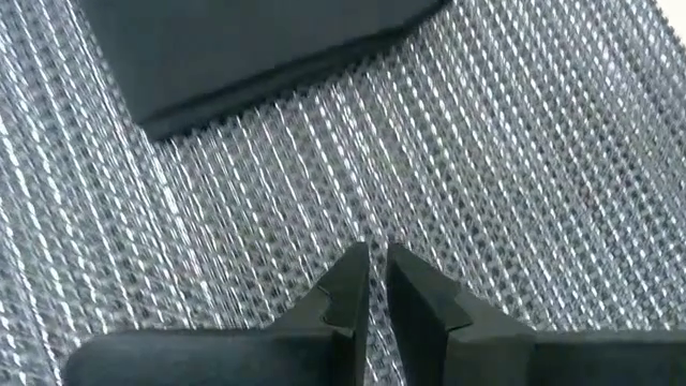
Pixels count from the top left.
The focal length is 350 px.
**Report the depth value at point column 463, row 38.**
Close to 0.14 m.

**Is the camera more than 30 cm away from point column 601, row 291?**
no

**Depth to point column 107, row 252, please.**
About 0.10 m from the camera.

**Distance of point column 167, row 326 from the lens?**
I'd say 0.10 m.

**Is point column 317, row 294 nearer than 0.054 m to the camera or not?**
no

